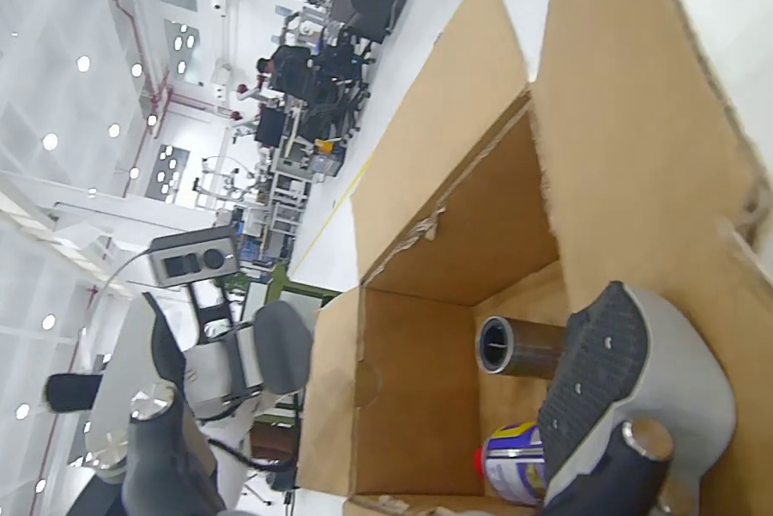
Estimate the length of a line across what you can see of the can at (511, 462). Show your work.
Real span ~ 5.9 cm
Endpoints: (506, 426), (517, 504)
Span in the image = sqrt((517 - 506)**2 + (504 - 426)**2) = 79 px
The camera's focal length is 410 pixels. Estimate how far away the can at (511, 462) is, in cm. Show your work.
Distance from the camera = focal length * real span / span in the image = 410 * 5.9 / 79 = 30.6 cm
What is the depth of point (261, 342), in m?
0.26
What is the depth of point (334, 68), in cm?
430.5
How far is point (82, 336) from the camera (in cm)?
669.3
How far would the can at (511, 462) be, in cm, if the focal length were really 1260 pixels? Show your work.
Distance from the camera = focal length * real span / span in the image = 1260 * 5.9 / 79 = 94.1 cm
